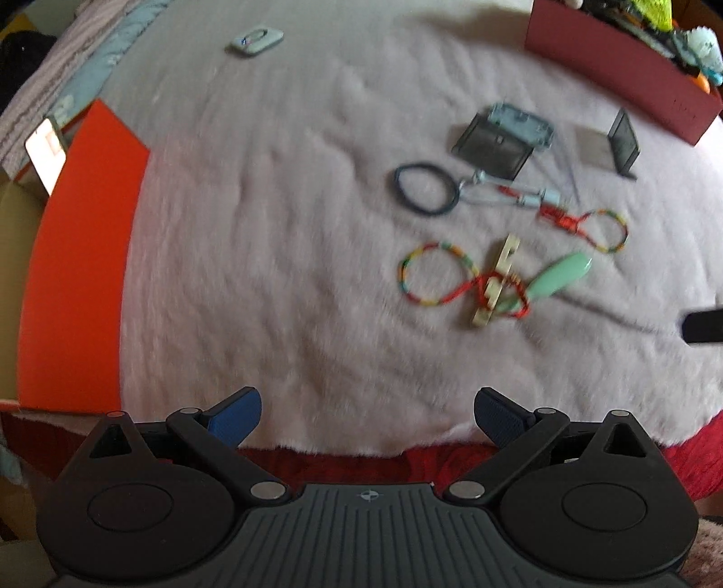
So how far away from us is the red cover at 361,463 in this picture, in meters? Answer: 0.226
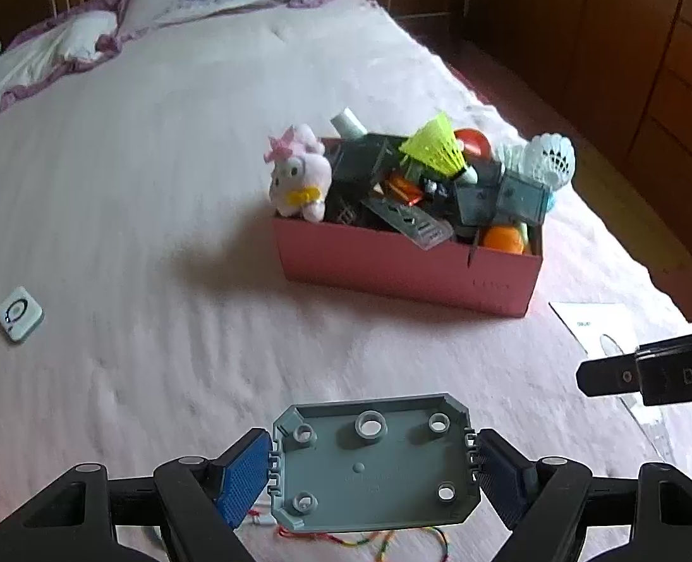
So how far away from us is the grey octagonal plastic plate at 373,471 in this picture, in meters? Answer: 0.135
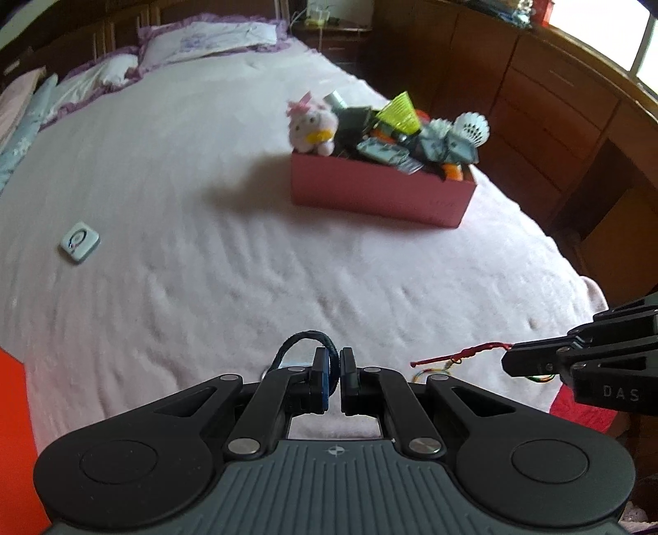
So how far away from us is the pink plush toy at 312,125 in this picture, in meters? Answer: 0.392
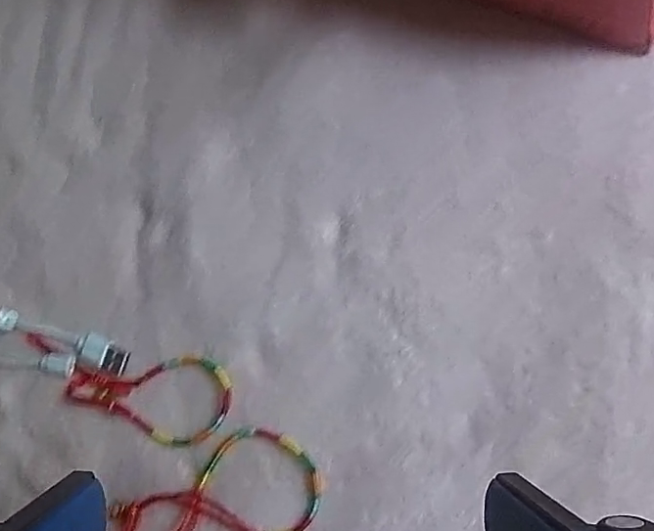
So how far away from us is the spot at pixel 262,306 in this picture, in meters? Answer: 0.350
